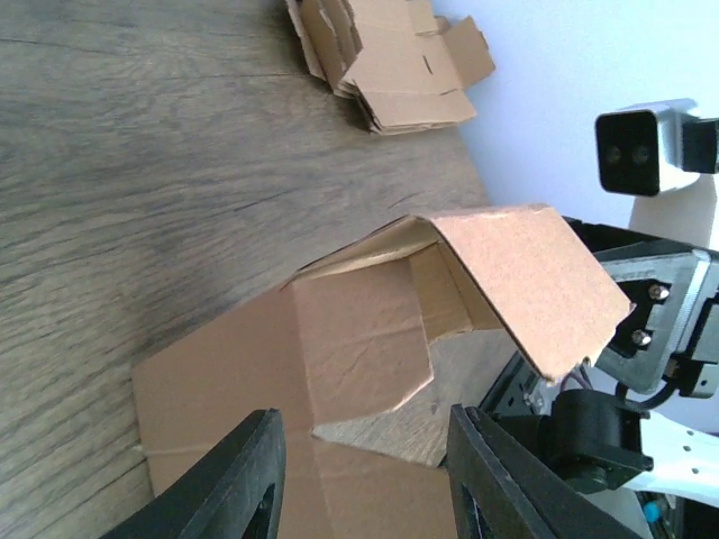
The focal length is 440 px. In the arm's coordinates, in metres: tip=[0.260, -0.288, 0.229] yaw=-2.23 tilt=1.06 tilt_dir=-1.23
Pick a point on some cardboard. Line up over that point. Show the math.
Cardboard: pixel (326, 348)
Spot straight below the gripper: (94, 447)
Gap right in the image ≈ 0.013 m
Gap up in the image ≈ 0.027 m
Image right, in the arm's axes = (cos(yaw), sin(yaw)) = (cos(-2.23), sin(-2.23)) = (-0.612, -0.790)
Image up, in the arm's axes = (-sin(yaw), cos(yaw)) = (0.790, -0.612)
Move = gap right × image right + gap up × image up = 0.013 × (-0.612, -0.790) + 0.027 × (0.790, -0.612) = (0.013, -0.027) m
Target = tip + move = (0.260, -0.288) + (0.013, -0.027) = (0.273, -0.315) m
Distance to move = √(0.013² + (-0.027)²) = 0.030 m
Lined up before the move (within 0.02 m)? 0.030 ≥ 0.02, so no
